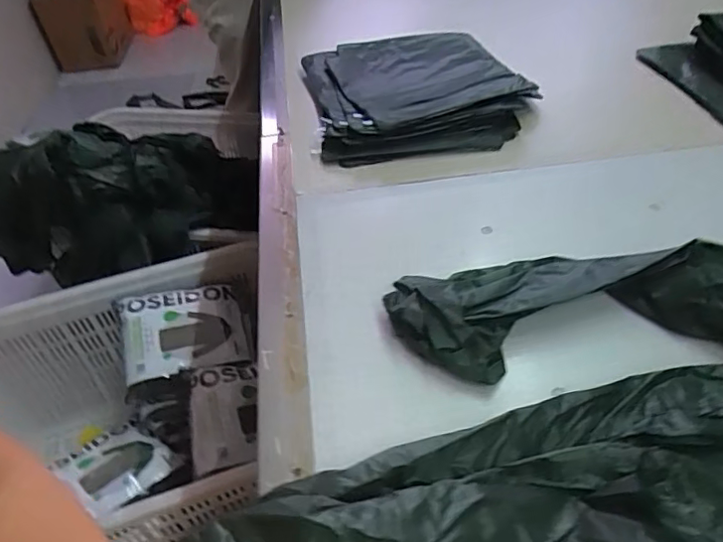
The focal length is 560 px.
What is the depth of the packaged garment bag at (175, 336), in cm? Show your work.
Edges: (122, 347), (249, 327)
Actual span ≈ 28.1 cm
Span in pixels = sqrt((249 - 122)^2 + (347 - 327)^2) = 129 px
Depth = focal length * actual span / span in pixels = 560 * 28.1 / 129 = 122.0 cm
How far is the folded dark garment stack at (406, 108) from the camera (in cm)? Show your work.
Edges: (315, 109), (537, 85)
Actual span ≈ 37.8 cm
Span in pixels = sqrt((537 - 315)^2 + (109 - 85)^2) = 223 px
Depth = focal length * actual span / span in pixels = 560 * 37.8 / 223 = 94.9 cm
